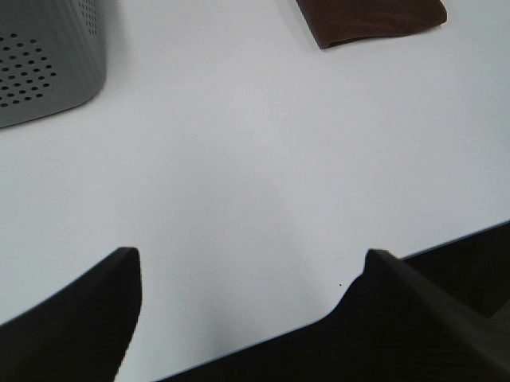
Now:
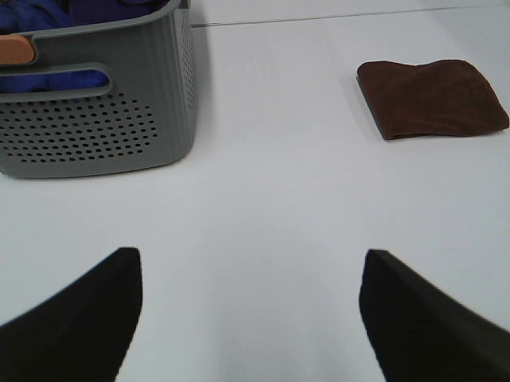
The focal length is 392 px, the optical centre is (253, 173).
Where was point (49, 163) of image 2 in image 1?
out of view
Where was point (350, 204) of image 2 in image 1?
[290, 127]
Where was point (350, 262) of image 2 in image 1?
[296, 189]
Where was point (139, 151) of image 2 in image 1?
[39, 95]
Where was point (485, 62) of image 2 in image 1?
out of view
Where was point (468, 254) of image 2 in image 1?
[410, 163]
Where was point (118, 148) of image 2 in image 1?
[10, 95]
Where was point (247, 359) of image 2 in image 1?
[201, 306]
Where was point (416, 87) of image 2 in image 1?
out of view
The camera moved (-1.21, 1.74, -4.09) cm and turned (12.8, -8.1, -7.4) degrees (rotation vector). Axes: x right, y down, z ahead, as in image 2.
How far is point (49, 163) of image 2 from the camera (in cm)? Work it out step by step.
Match in image 1: out of view, so can't triangulate
Depth ≈ 43.7 cm
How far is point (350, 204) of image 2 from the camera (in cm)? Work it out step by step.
Match in image 1: (290, 127)
Lens distortion: small
With the camera's turn undone = (290, 127) rotated by (-12.8, 8.1, 7.4) degrees = (347, 224)
Parallax in y = 224 - 204 = 20 px
Pixels from centre = 224 - 173 = 51 px
Depth = (focal length × move down - pixels from centre × move ahead) / parallax = (392 × 1.74 - 51 × (-4.09)) / 20 = (682.08 - (-208.59)) / 20 = 890.67 / 20 = 44.5 cm
